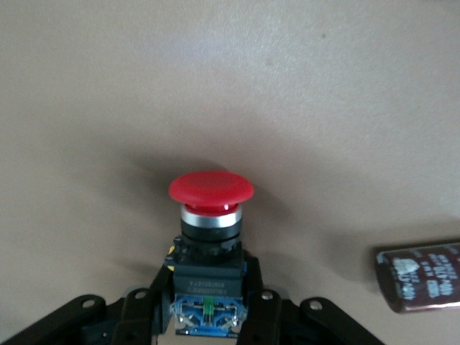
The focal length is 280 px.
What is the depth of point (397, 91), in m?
0.133
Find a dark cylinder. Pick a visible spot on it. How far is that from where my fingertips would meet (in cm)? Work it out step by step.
Where the fingertips would meet: at (213, 274), depth ≈ 16.4 cm
Dark cylinder: at (424, 277), depth ≈ 12.9 cm
Forward = object depth - fingertip depth = 12.9 - 16.4 = -3.5 cm
Right of the fingertips ≈ 10.1 cm
Down from the fingertips ≈ -1.1 cm
Straight-line distance = sqrt(forward^2 + right^2 + down^2) = sqrt((-3.5)^2 + 10.1^2 + (-1.1)^2) = 10.7 cm
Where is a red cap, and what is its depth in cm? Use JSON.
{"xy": [211, 188], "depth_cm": 12.3}
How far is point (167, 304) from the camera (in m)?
0.130
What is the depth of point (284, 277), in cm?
15.7
